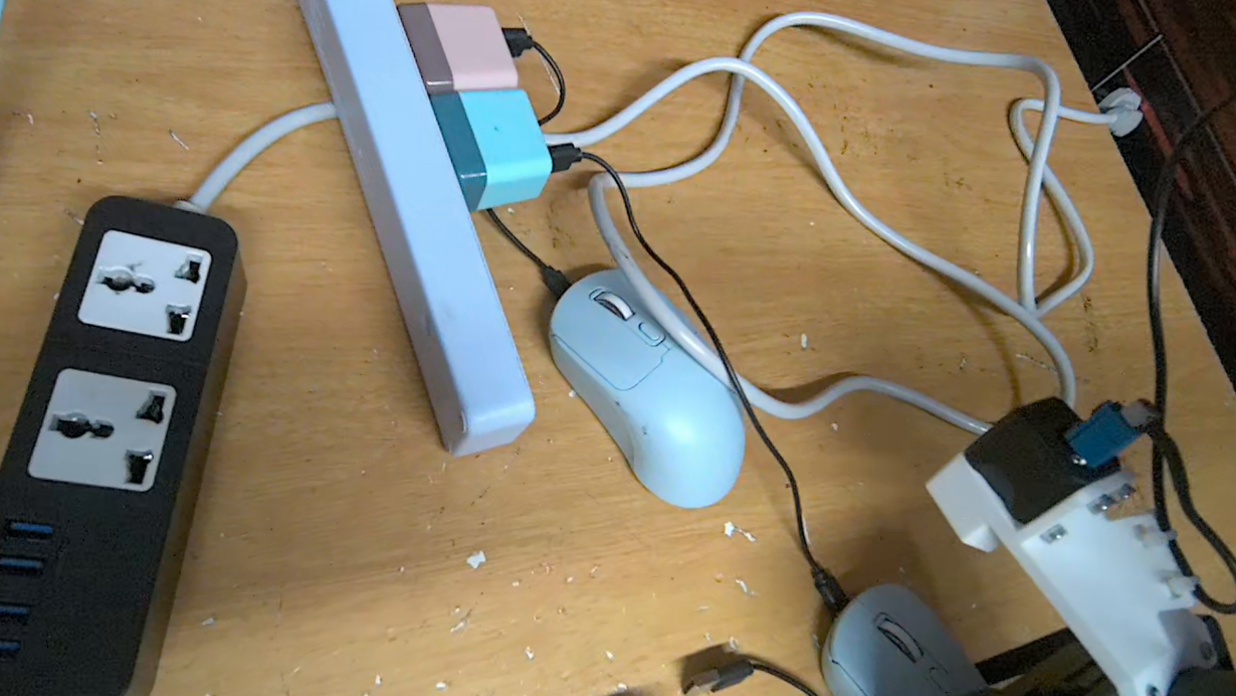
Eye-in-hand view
Give an estimate of the overall length of the blue mouse seen at (662, 404). I need it in inches. Answer in JSON.
=> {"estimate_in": 4.2}
Is the blue mouse seen at (662, 404) small enough across to fit a 3.5 inches opening? Answer in JSON.
=> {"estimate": true}
Quick one: the white power strip seen at (474, 384) or the blue mouse seen at (662, 404), which is farther out from the camera? Answer in JSON.
=> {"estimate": "blue mouse"}
